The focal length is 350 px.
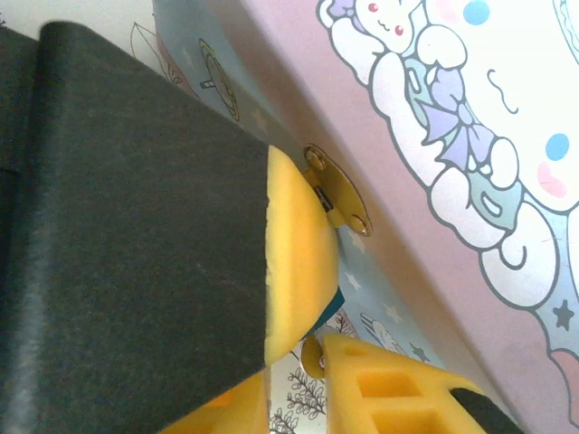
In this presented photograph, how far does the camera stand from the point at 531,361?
0.068 metres

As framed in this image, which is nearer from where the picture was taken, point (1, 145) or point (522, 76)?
point (1, 145)

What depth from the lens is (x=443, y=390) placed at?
6.3 cm

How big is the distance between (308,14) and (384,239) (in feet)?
0.141

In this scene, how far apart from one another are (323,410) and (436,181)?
10.3 cm

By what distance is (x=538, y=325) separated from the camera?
0.069 meters

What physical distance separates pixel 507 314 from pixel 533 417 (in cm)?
2.2

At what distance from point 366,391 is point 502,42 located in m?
0.077

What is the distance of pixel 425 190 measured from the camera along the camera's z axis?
0.064 metres

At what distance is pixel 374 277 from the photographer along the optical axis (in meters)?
0.086

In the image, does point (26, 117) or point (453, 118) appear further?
point (453, 118)

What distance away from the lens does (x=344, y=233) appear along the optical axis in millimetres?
83

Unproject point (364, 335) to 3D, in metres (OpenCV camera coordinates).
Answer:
(0.027, 0.044, 0.131)

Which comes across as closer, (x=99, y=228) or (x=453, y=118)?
(x=99, y=228)

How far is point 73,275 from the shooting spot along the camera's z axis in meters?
0.039

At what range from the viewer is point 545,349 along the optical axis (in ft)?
0.227

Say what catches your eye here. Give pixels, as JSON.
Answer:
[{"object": "padlock", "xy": [335, 306]}]

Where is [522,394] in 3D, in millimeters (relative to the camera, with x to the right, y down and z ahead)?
(45, 35, 68)
